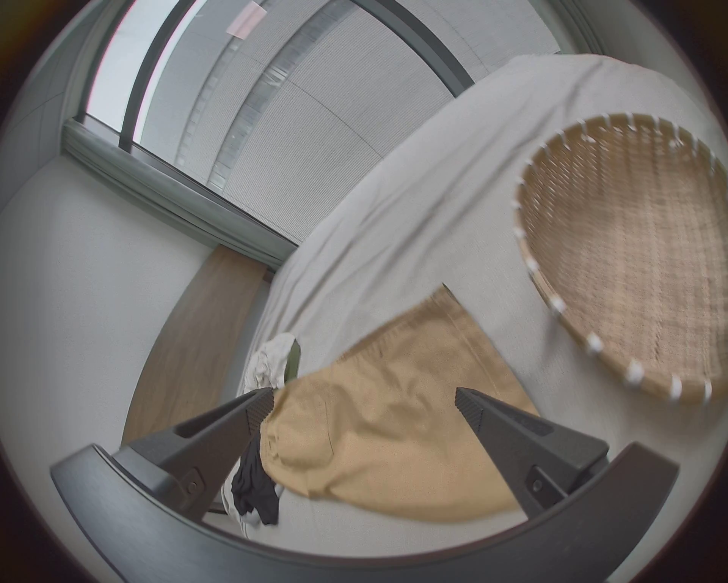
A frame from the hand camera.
The spot at pixel (252, 337) sits 103.5 cm from the camera.
Of the spot at pixel (483, 131) and the spot at pixel (523, 237), the one with the larger depth is the spot at pixel (483, 131).
Comparing the spot at pixel (440, 306) and the spot at pixel (366, 307), the smaller distance from the camera belongs to the spot at pixel (440, 306).
The depth of the spot at pixel (251, 240) is 114.4 cm.
The range from the camera to the spot at pixel (499, 312) is 18.3 cm.
